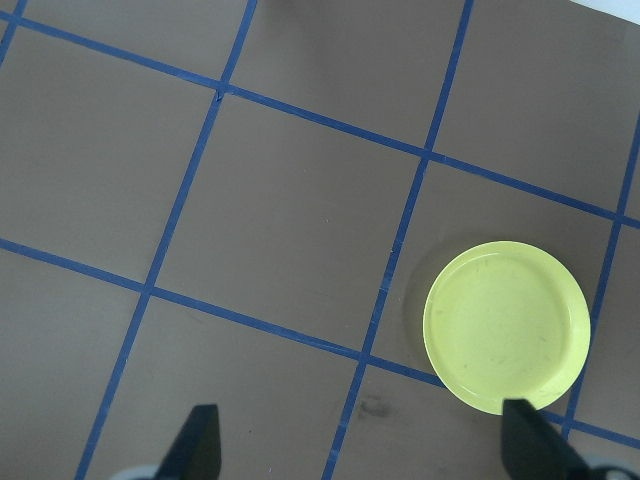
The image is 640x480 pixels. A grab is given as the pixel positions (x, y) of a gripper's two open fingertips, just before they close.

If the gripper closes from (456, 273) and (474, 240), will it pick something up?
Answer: No

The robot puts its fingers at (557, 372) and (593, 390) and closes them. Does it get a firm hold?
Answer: No

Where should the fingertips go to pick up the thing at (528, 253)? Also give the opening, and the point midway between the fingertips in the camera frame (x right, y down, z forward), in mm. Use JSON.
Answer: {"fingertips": [[492, 231], [494, 267]], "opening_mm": 40, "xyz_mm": [188, 11, 514]}

